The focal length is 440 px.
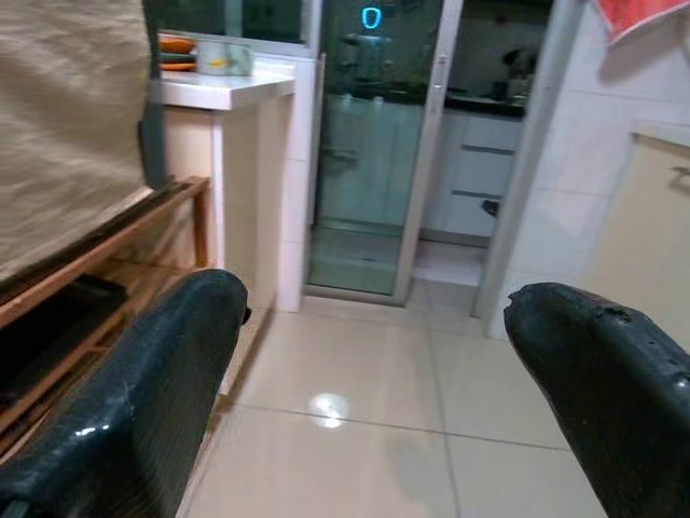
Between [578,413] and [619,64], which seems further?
[619,64]

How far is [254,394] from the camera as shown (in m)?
1.089

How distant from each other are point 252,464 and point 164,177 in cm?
62.7

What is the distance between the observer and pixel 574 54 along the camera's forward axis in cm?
107.6

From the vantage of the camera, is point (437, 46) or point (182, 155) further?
point (437, 46)

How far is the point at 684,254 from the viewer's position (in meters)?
0.930

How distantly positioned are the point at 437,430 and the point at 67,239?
90.4 cm

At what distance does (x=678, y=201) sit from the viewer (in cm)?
96.8

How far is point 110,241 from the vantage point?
1.775ft

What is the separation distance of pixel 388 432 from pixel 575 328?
104.1 centimetres

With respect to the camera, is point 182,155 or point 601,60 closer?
point 182,155

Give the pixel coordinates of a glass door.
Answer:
[367, 141]

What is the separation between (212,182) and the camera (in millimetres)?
825

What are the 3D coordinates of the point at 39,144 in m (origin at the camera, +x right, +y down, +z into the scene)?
(-0.293, -0.106, 0.415)

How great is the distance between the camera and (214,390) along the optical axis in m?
0.088

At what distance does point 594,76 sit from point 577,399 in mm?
1266

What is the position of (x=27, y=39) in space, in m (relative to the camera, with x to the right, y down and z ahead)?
(-0.281, -0.190, 0.384)

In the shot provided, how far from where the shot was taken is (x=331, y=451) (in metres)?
0.971
